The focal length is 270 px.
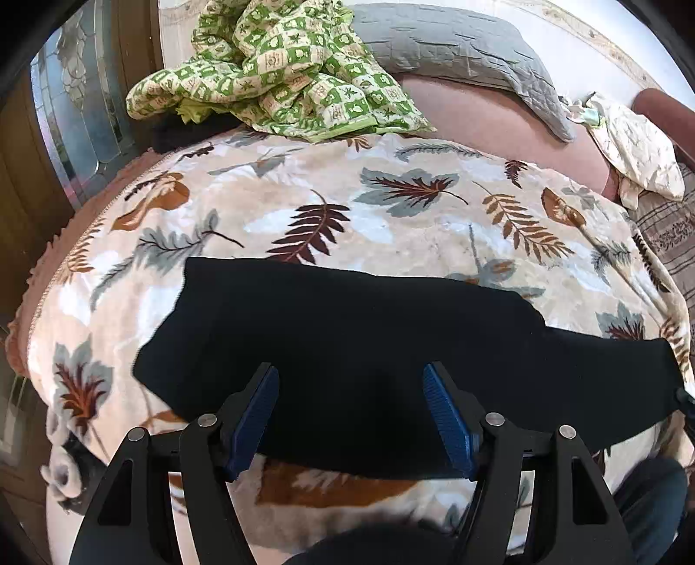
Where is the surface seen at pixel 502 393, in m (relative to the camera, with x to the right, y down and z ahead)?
(0.102, 0.066, 0.152)

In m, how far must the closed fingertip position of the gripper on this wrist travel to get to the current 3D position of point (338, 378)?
0.04

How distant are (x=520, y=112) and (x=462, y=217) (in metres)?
0.48

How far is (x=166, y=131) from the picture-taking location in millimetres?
426

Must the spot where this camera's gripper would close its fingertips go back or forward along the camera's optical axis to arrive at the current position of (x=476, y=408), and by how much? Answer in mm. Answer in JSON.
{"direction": "back", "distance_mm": 53}

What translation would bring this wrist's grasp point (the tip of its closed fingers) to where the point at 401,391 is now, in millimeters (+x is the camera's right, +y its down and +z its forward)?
(32, 26, 30)

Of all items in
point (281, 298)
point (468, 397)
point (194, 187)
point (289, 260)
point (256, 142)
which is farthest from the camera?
point (256, 142)

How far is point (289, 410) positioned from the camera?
0.501 ft

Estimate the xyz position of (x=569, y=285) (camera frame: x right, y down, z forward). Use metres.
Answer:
(0.275, -0.014, 0.254)

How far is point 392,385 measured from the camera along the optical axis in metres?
0.16

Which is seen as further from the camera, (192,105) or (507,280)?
(192,105)

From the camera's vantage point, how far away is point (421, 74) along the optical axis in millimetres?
445

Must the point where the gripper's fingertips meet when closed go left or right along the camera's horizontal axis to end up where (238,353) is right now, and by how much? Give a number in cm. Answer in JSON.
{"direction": "left", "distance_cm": 7.7}

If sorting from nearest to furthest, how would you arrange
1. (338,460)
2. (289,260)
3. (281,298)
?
(338,460)
(281,298)
(289,260)

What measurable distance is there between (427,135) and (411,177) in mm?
272

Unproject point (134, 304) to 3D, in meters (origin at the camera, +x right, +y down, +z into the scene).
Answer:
(-0.213, 0.008, 0.198)

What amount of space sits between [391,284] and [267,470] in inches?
6.54

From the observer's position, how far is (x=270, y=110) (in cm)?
42.7

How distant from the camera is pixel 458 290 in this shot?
207 millimetres

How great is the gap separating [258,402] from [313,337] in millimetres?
95

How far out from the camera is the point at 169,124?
421mm

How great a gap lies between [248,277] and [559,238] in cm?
42.2

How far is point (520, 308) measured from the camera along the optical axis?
0.632ft

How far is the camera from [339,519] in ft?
0.43

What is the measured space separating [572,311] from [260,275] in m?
0.33

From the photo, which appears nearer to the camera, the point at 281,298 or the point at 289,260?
the point at 281,298

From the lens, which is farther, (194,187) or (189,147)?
(189,147)
